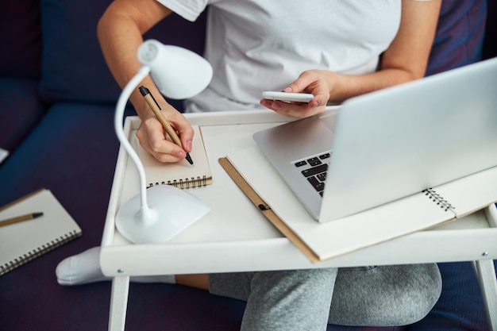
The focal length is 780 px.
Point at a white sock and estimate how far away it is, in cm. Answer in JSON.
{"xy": [92, 271], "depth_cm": 151.3}
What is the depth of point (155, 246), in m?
1.17
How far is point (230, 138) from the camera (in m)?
1.41
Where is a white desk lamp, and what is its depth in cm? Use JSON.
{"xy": [160, 198], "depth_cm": 122.7}
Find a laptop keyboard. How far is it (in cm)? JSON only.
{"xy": [315, 171], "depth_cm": 128.4}
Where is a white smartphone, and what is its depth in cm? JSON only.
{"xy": [287, 96], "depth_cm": 126.8}
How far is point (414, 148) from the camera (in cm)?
113.8
